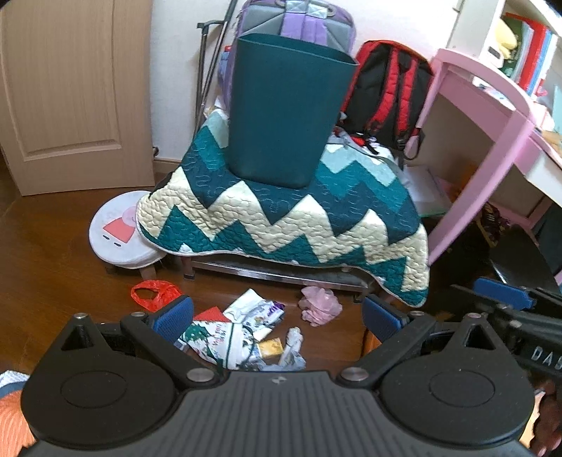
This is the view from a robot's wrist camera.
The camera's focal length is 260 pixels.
What distance separates the surface at (335,174) from the camera? Tell me briefly.
Answer:
65 cm.
Compute the depth of the surface at (278,130) in camera coordinates. Tell me briefly.
Answer:
Maybe 46 cm.
Determine whether the surface at (220,15) is positioned farther from the camera than the surface at (348,75).
Answer:
yes
